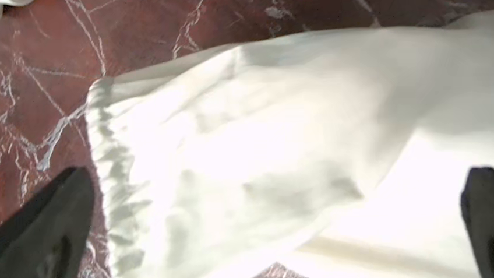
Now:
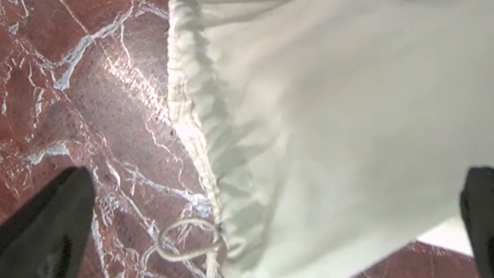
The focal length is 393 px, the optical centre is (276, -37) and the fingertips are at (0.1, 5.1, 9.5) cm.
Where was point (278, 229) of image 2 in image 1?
[146, 268]
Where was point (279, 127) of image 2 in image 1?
[161, 182]
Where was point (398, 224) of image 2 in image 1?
[244, 258]
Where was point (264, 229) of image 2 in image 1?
[139, 271]
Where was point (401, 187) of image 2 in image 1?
[249, 226]
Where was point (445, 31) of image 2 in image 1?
[293, 91]
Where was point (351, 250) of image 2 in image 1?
out of view
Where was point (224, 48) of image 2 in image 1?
[124, 119]
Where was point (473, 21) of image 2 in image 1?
[318, 77]
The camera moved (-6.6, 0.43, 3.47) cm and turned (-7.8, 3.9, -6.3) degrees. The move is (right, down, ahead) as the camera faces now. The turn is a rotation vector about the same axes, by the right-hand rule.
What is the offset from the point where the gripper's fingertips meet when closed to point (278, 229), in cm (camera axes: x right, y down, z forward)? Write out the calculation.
Same point in image 1: (146, 268)
Lens distortion: small
With the camera's turn undone = (146, 268) rotated by (7.8, -3.9, 6.3) degrees = (100, 181)
Disparity in x = 100 − 278 = -178 px
Pixels from centre = 100 − 276 = -176 px
Depth = (focal length × move right − pixels from centre × move ahead) / disparity = (393 × (-6.6) − (-176) × 3.47) / (-178) = (-2593.8 − (-610.72)) / (-178) = -1983.08 / (-178) = 11.1 cm
Right of the camera ≈ 0.1 cm
Down from the camera ≈ 7.0 cm
Offset = (right, down, depth) − fingertips = (0.1, 7.0, 11.1) − (0.1, 5.1, 9.5) = (0.0, 1.9, 1.6) cm
Would closing now pinch that exact spot? no
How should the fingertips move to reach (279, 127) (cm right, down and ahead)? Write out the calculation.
Same point in image 1: (161, 182)
Lens distortion: small
With the camera's turn undone = (161, 182) rotated by (7.8, -3.9, 6.3) degrees = (120, 106)
Disparity in x = 120 − 279 = -159 px
Pixels from centre = 120 − 276 = -156 px
Depth = (focal length × move right − pixels from centre × move ahead) / disparity = (393 × (-6.6) − (-156) × 3.47) / (-159) = (-2593.8 − (-541.32)) / (-159) = -2052.48 / (-159) = 12.9 cm
Right of the camera ≈ 0.1 cm
Down from the camera ≈ 5.0 cm
Offset = (right, down, depth) − fingertips = (0.1, 5.0, 12.9) − (0.1, 5.1, 9.5) = (0.0, -0.1, 3.4) cm
Would closing now pinch that exact spot? no
